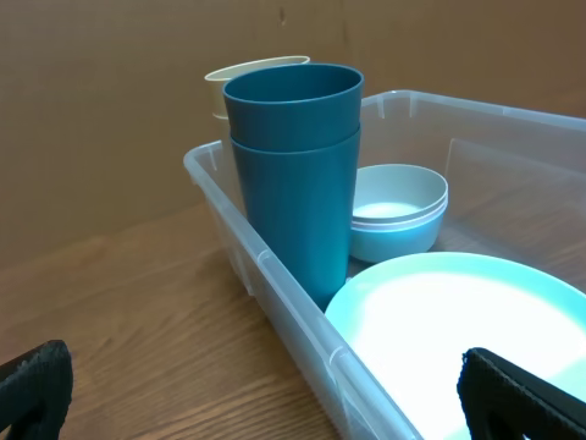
Measured from the camera, the bowl at pixel (x=402, y=191) is 0.44 metres away.
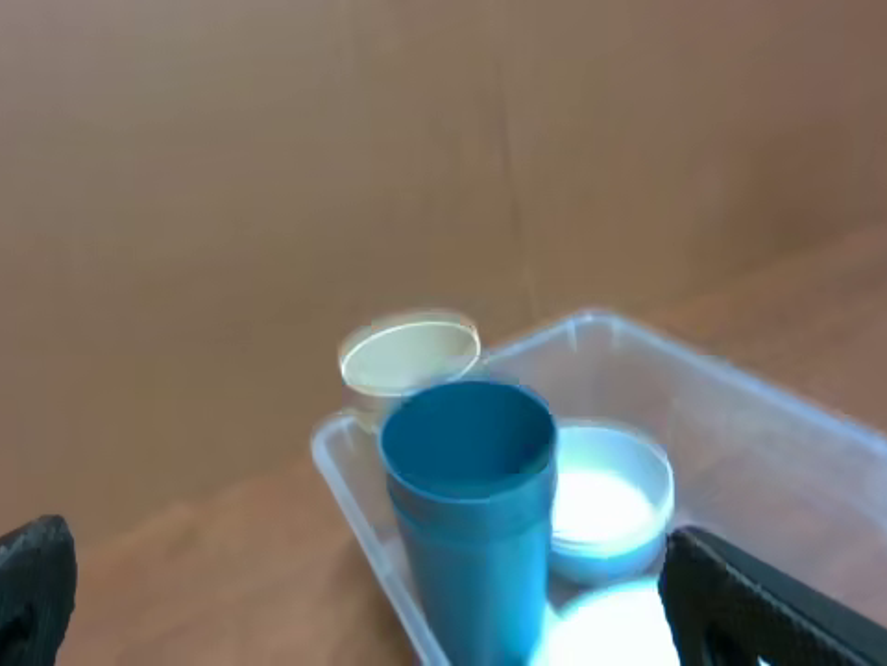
Measured from the camera, the container at pixel (x=834, y=500) is 0.36 metres away.
